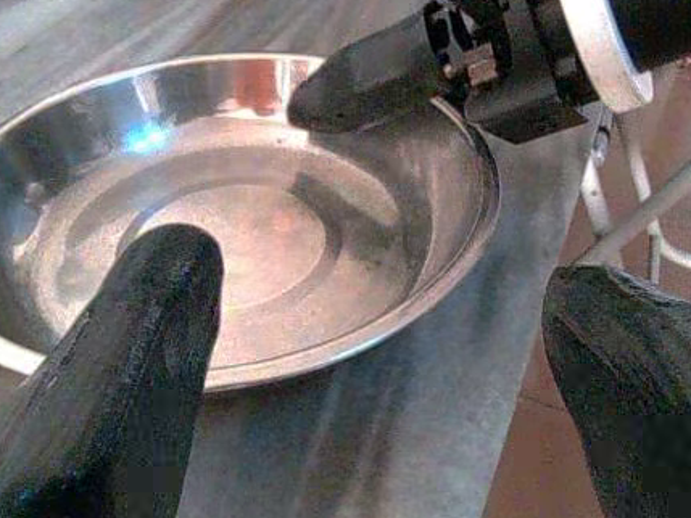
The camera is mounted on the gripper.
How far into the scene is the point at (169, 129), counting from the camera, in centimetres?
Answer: About 25.4 cm.
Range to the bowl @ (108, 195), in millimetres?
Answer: About 231 mm.
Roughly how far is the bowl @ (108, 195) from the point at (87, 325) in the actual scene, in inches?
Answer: About 6.7 in.
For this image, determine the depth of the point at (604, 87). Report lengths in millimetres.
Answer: About 173 mm.
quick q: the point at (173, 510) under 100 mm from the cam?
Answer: Yes.
